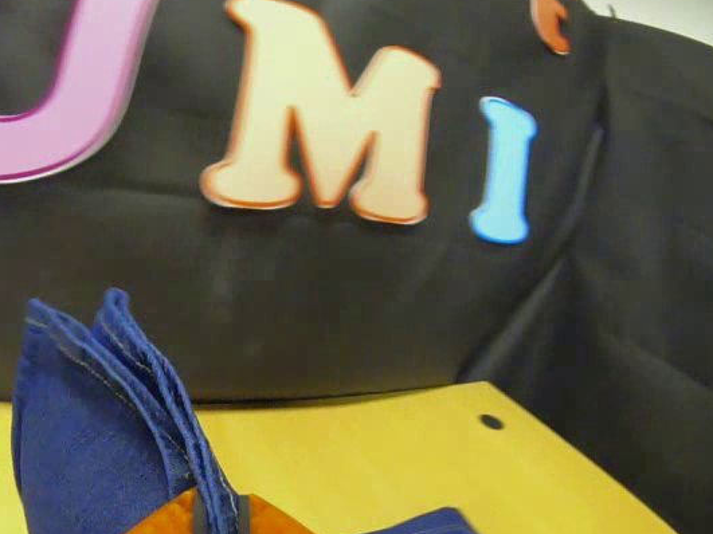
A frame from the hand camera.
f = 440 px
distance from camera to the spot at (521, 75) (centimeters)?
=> 66.0 cm
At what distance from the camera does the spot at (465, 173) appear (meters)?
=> 0.618 m
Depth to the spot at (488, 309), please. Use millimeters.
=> 760 mm
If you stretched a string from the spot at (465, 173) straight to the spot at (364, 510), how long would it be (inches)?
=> 20.8 in
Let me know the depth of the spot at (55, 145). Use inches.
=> 12.5 in
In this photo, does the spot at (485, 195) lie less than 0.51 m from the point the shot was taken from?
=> No
